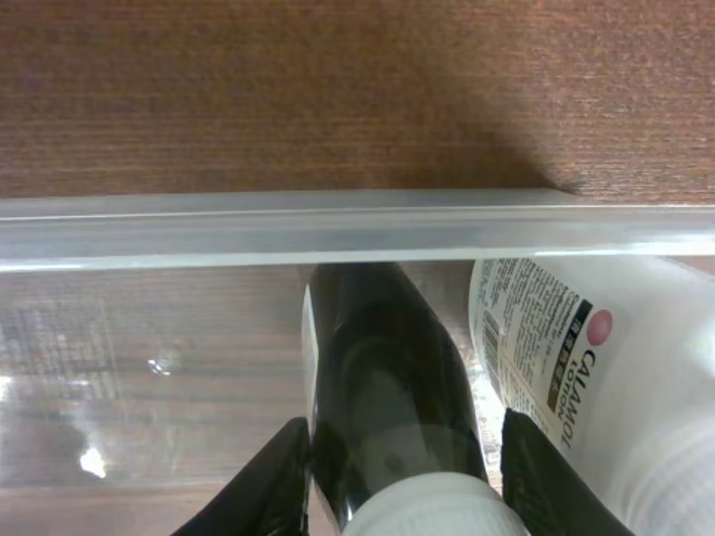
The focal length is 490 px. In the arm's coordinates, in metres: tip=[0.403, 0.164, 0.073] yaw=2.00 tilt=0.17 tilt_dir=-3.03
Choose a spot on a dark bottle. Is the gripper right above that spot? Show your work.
Dark bottle: pixel (393, 419)
Going straight down, the gripper lands at: (376, 304)
Offset right in the picture ≈ 0.001 m
Offset up in the picture ≈ 0.010 m (as if seen from straight overhead; perspective puts the point's pixel below the landing spot)
Picture right, in the arm's axes = (cos(yaw), sin(yaw)) = (cos(2.00), sin(2.00)) = (-0.416, 0.909)
Picture up, in the arm's axes = (-sin(yaw), cos(yaw)) = (-0.909, -0.416)
Move = offset right × picture right + offset up × picture up = 0.001 × (-0.416, 0.909) + 0.010 × (-0.909, -0.416) = (-0.010, -0.003) m
New position = tip + move = (0.403, 0.164) + (-0.010, -0.003) = (0.393, 0.161) m
Length of the move = √((-0.010)² + (-0.003)²) = 0.010 m
Lined up (within 0.02 m)? 0.010 < 0.02, so yes
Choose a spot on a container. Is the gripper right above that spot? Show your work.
Container: pixel (112, 371)
Going straight down, the gripper lands at: (376, 304)
Offset right in the picture ≈ -0.096 m
Offset up in the picture ≈ -0.025 m
Picture right, in the arm's axes = (cos(yaw), sin(yaw)) = (cos(2.00), sin(2.00)) = (-0.416, 0.909)
Picture up, in the arm's axes = (-sin(yaw), cos(yaw)) = (-0.909, -0.416)
Move = offset right × picture right + offset up × picture up = -0.096 × (-0.416, 0.909) + (-0.025) × (-0.909, -0.416) = (0.063, -0.077) m
New position = tip + move = (0.403, 0.164) + (0.063, -0.077) = (0.466, 0.087) m
Length of the move = √(0.063² + (-0.077)²) = 0.099 m
Lined up (within 0.02 m)? 0.099 ≥ 0.02, so no
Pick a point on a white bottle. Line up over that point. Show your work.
White bottle: pixel (641, 359)
Going straight down, the gripper lands at: (376, 304)
Offset right in the picture ≈ 0.040 m
Offset up in the picture ≈ 0.025 m (as if seen from straight overhead; perspective puts the point's pixel below the landing spot)
Picture right, in the arm's axes = (cos(yaw), sin(yaw)) = (cos(2.00), sin(2.00)) = (-0.416, 0.909)
Picture up, in the arm's axes = (-sin(yaw), cos(yaw)) = (-0.909, -0.416)
Move = offset right × picture right + offset up × picture up = 0.040 × (-0.416, 0.909) + 0.025 × (-0.909, -0.416) = (-0.039, 0.026) m
New position = tip + move = (0.403, 0.164) + (-0.039, 0.026) = (0.364, 0.190) m
Length of the move = √((-0.039)² + 0.026²) = 0.047 m
Lined up before moving (within 0.02 m)? 0.047 ≥ 0.02, so no
